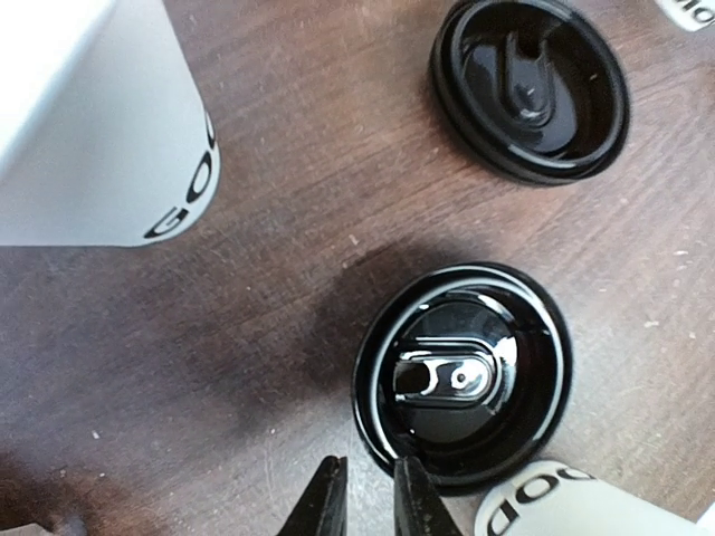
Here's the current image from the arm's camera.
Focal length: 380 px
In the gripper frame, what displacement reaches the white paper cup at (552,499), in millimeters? right 70 millimetres, down 38 millimetres, forward 8 millimetres
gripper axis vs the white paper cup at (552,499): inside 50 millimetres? no
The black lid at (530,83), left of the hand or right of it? right
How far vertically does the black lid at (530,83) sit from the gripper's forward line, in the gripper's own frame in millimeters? up 107 millimetres
